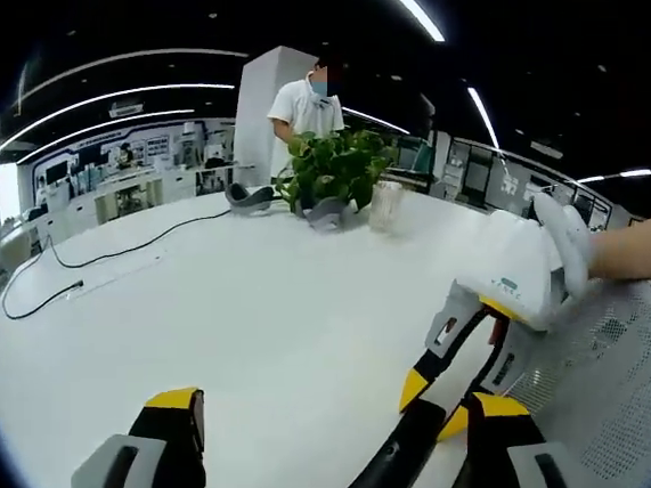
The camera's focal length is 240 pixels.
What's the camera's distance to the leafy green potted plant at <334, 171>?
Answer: 66.9 cm.
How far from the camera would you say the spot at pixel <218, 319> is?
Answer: 28.2 cm.
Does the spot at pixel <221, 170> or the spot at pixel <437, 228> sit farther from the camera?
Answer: The spot at pixel <221, 170>.
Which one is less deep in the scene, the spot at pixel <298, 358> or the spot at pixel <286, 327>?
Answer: The spot at pixel <298, 358>.
